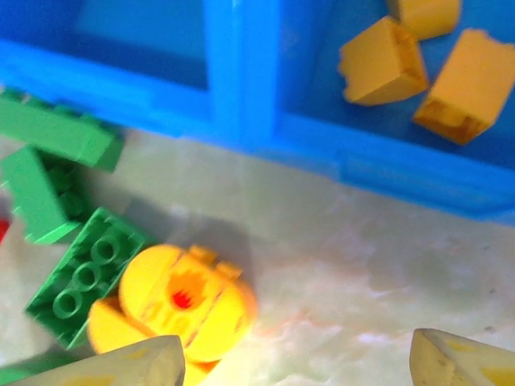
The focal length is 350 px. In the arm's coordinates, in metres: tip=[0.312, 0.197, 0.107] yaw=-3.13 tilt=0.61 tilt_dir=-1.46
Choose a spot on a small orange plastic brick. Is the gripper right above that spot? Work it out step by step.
Small orange plastic brick: at (464, 103)
Where the gripper would land: (309, 310)
Error right in the image ≈ 0.076 m
Error up in the image ≈ 0.095 m
Image right, in the arm's axes = (cos(yaw), sin(yaw)) = (cos(-3.13), sin(-3.13)) = (-1.000, -0.012)
Image up, in the arm's axes = (-sin(yaw), cos(yaw)) = (0.012, -1.000)
Move = error right * image right + error up * image up = 0.076 * (-1.000, -0.012) + 0.095 * (0.012, -1.000) = (-0.075, -0.096) m
Target = tip + move = (0.312, 0.197) + (-0.075, -0.096) = (0.237, 0.101) m
Distance to move = sqrt((-0.075)^2 + (-0.096)^2) = 0.122 m
Lined up (within 0.02 m)? 0.122 >= 0.02, so no
